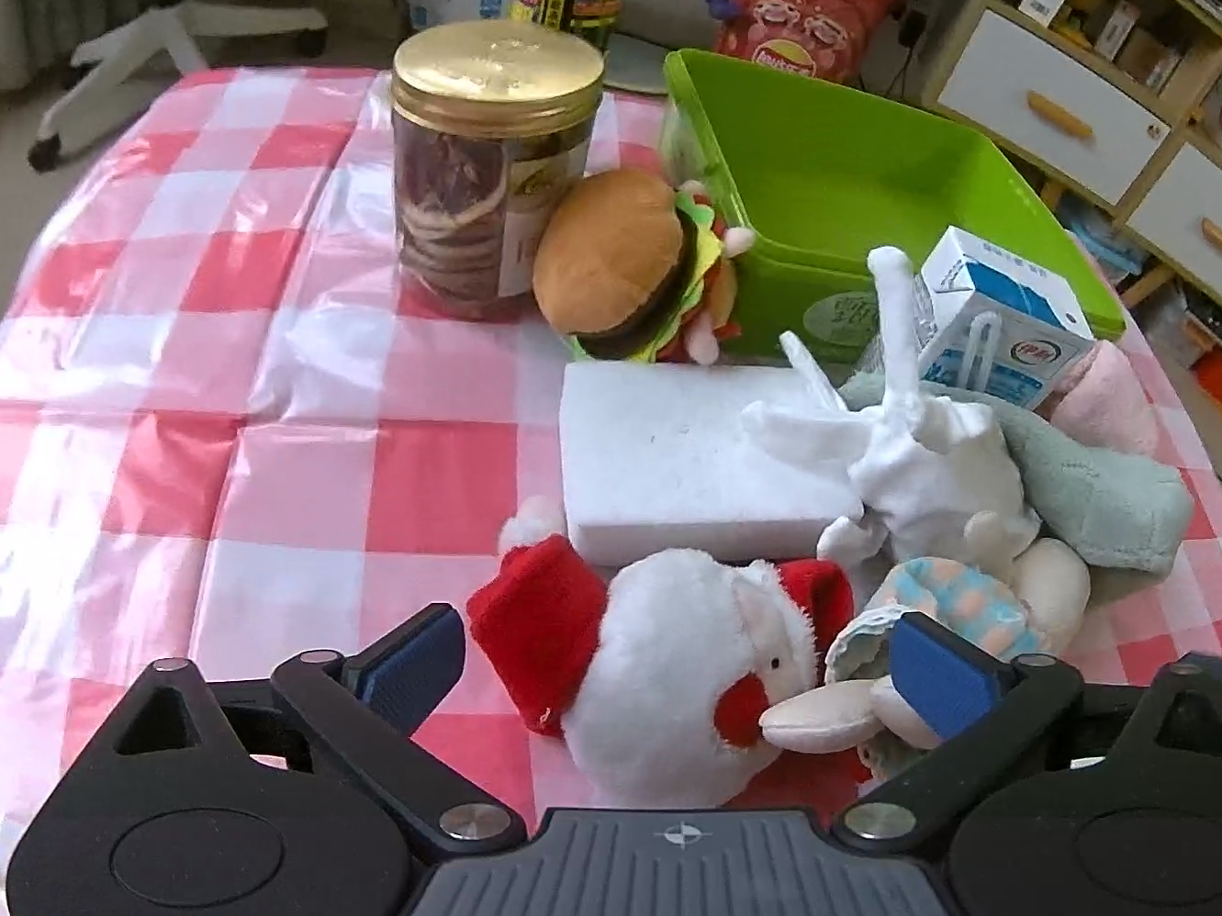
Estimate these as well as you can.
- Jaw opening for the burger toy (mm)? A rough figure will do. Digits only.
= 75
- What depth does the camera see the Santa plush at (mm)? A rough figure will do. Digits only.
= 160
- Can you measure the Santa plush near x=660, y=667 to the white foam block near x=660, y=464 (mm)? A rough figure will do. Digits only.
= 78
